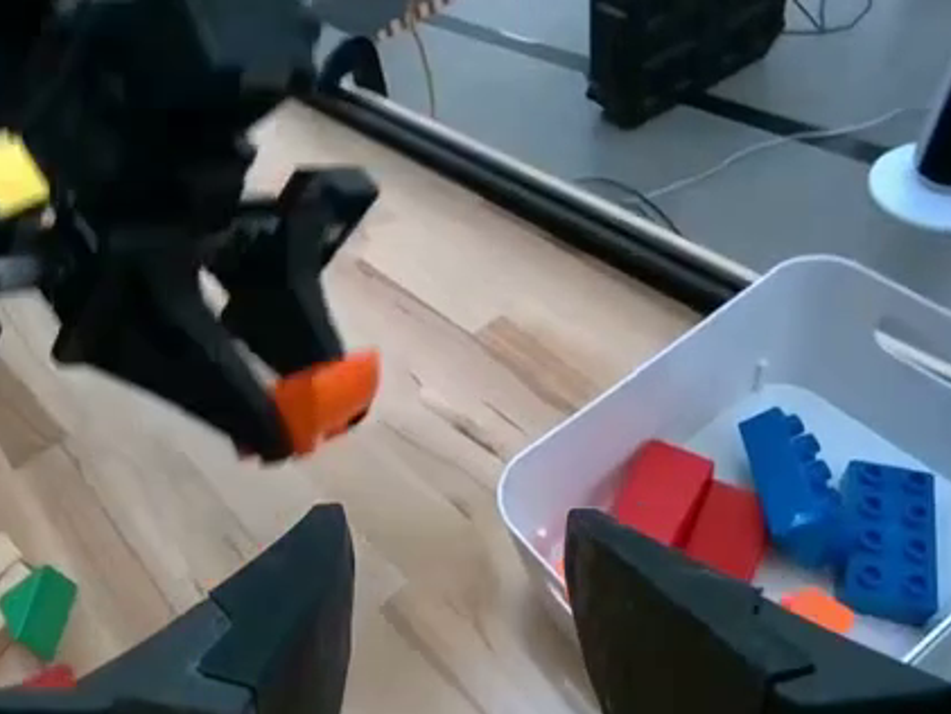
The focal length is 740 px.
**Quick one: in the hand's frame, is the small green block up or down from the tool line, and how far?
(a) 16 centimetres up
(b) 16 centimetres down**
b

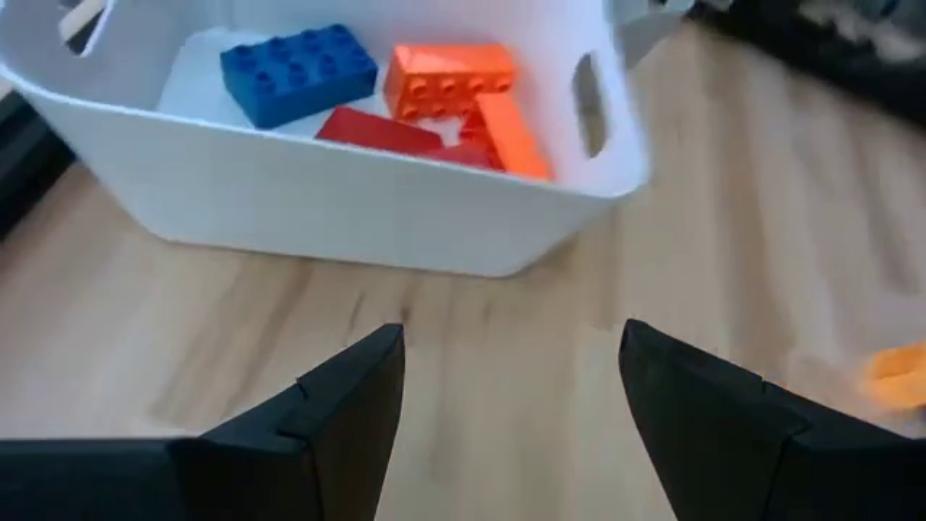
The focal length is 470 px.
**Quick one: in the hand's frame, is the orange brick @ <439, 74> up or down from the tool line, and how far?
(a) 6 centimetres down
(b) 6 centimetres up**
b

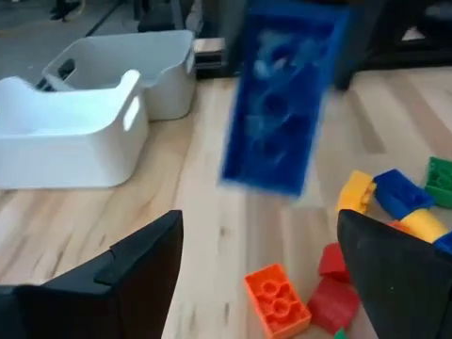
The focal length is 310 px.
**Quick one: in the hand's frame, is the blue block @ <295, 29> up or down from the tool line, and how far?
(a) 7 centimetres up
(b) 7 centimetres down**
a

